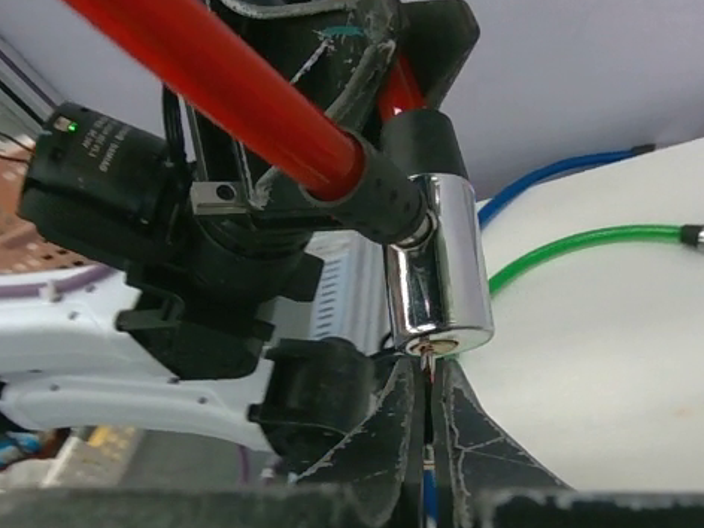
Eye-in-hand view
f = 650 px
From the lens, point (208, 90) is about ten centimetres away.
From the lens, point (372, 173) is about twelve centimetres away.
From the lens, the thin key seen at (428, 361) is about fourteen centimetres away.
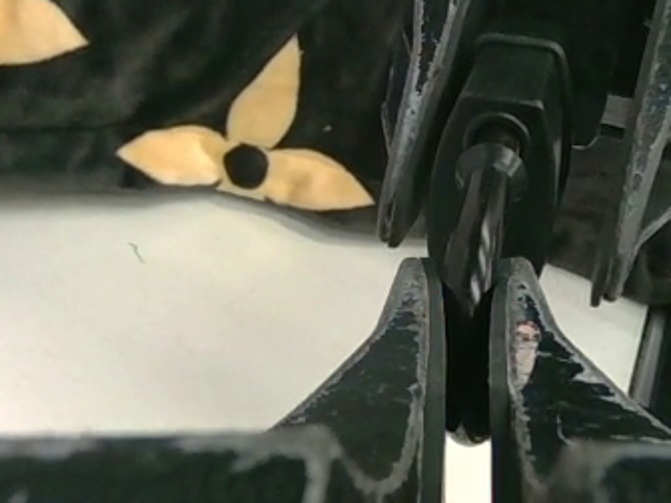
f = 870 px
From the lens, point (560, 58) is about eighteen centimetres away.
From the lens, point (550, 18) is about twenty-one centimetres away.
From the lens, point (24, 48) is about forty-eight centimetres away.
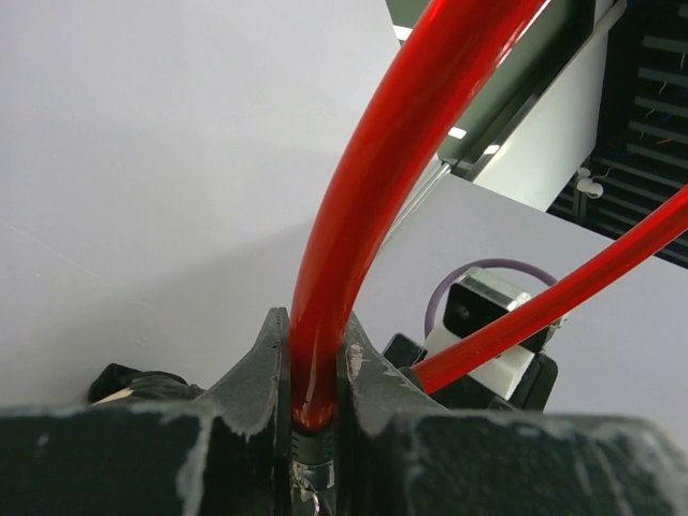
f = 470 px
From the lens, point (285, 296) is about one hundred five centimetres away.
From the lens, point (500, 88) is about one hundred sixty-six centimetres away.
From the lens, point (555, 475) is about three centimetres away.
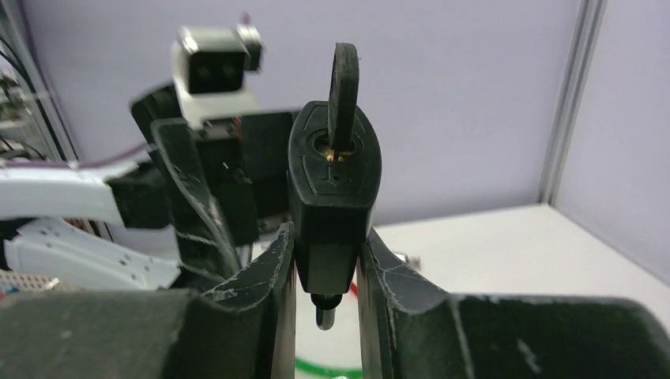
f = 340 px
From the lens, the black lock seen at (333, 178) is about ten centimetres away.
From the lens, point (179, 159) is about twenty-one centimetres away.
From the lens, point (616, 360) is about three centimetres away.
